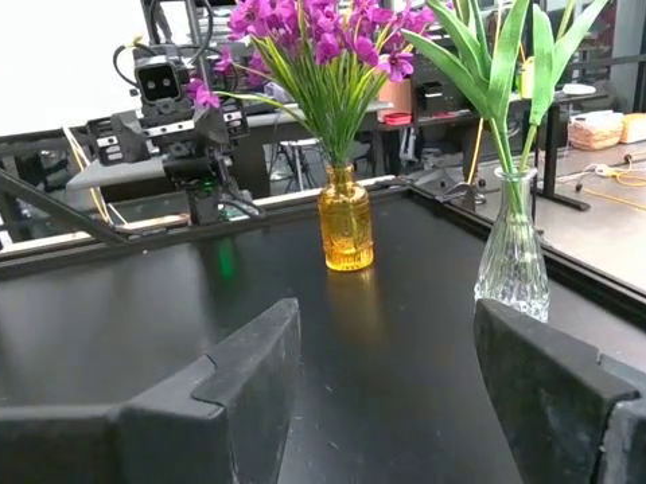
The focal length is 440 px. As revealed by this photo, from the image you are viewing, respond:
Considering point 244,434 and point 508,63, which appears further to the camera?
point 508,63

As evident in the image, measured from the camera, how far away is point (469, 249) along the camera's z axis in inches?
22.59

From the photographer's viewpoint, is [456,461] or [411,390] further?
[411,390]

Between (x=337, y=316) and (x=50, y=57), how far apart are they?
323.7 centimetres

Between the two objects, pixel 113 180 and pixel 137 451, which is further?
pixel 113 180

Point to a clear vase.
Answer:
(513, 256)

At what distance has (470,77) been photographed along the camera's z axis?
323mm

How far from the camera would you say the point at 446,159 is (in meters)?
3.468

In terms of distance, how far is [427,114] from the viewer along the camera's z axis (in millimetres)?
2458

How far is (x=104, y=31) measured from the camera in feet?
9.650

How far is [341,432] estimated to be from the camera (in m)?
0.316

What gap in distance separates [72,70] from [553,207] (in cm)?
343.4

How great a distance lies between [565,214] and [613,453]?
132.71 inches

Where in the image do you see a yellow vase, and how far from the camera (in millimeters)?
(346,219), 556 millimeters

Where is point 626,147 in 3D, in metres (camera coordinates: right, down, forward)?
(3.141, -0.984, 4.288)

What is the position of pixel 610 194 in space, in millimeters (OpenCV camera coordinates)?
(2209, -368, 3196)

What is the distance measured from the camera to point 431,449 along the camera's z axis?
0.954 ft

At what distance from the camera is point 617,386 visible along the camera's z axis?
61 millimetres

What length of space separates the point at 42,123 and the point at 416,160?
260.9cm
